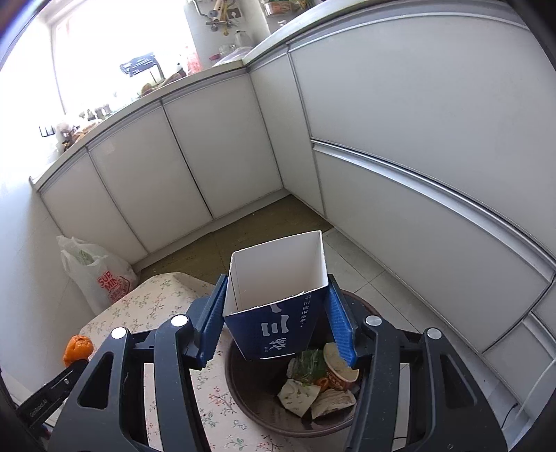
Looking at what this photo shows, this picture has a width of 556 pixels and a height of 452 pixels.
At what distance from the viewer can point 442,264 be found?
13.59 inches

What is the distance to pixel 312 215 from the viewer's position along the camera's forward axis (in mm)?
1007

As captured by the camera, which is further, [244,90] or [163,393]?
[244,90]

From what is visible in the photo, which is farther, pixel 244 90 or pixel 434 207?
pixel 244 90

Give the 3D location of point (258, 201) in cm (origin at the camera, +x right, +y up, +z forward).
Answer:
(-10.6, 13.3, 112.7)

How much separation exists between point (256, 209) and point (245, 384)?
3.066 feet

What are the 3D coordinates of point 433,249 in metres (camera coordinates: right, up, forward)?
(0.327, -0.048, 0.363)

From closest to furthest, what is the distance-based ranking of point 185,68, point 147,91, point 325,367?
point 325,367 → point 147,91 → point 185,68

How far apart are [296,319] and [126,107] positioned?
3.176 ft

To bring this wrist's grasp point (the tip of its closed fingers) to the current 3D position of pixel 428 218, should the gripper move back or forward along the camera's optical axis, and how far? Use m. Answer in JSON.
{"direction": "forward", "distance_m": 0.219}

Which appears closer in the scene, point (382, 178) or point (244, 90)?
point (382, 178)

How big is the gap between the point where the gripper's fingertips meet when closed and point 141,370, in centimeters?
9.3

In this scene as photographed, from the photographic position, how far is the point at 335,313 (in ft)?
0.297

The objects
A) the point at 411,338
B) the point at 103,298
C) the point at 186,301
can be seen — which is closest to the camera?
the point at 411,338

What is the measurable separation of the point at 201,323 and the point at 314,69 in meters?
0.574

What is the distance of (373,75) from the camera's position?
297mm

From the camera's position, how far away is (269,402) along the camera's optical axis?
335 mm

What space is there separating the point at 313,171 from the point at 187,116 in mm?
579

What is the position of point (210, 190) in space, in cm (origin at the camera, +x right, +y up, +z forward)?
(-32.0, 17.5, 97.2)

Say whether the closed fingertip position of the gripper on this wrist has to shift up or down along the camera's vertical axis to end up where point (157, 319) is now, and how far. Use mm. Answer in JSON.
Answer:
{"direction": "down", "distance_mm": 184}

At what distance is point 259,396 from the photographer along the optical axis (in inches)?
12.26

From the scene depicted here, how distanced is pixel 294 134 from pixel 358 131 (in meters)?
0.346

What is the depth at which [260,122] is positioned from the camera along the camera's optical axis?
0.912 m

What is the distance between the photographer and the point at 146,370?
309 mm

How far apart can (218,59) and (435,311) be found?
1.644m

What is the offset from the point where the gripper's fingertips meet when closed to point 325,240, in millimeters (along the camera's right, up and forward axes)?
(193, -18, 733)

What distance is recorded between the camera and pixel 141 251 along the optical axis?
94.9 centimetres
